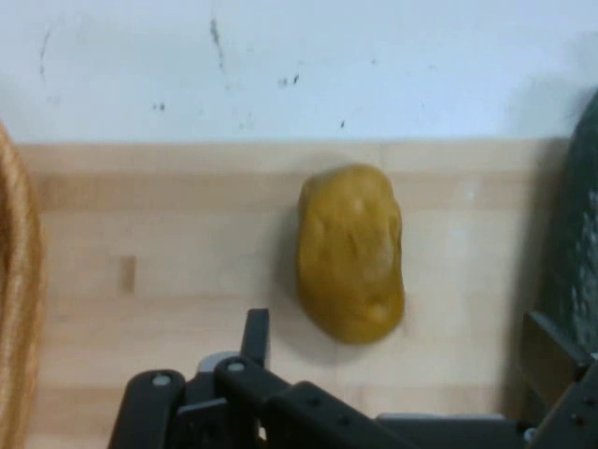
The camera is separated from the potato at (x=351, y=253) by 27.2 centimetres.
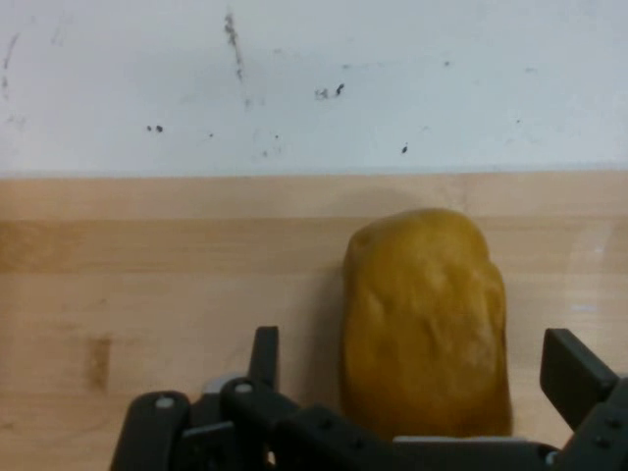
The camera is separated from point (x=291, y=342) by 23.5 centimetres.
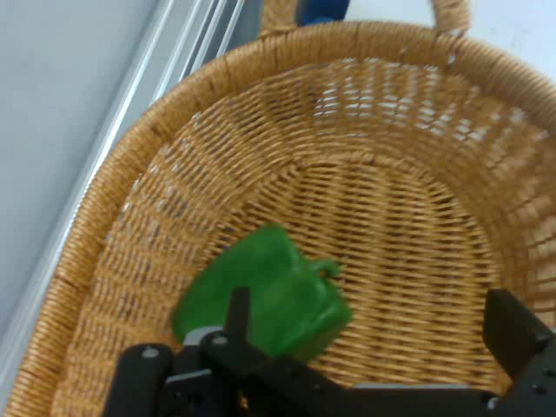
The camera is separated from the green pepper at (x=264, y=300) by 23.1 centimetres.
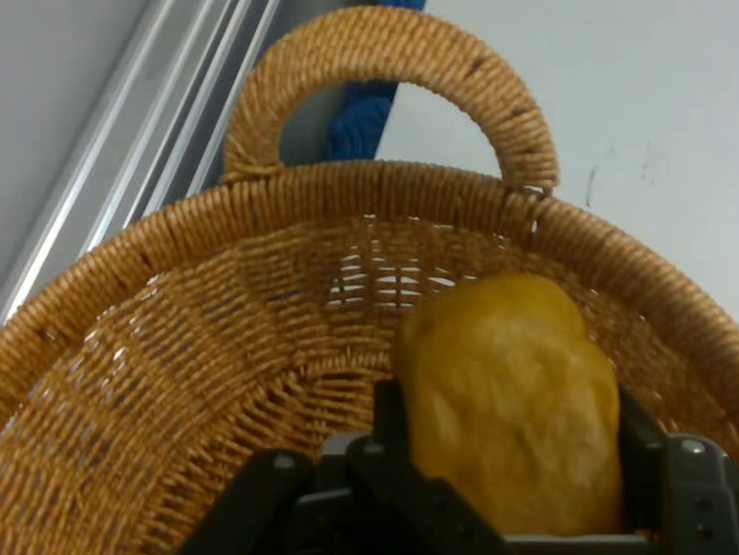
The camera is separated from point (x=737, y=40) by 36.4 centimetres.
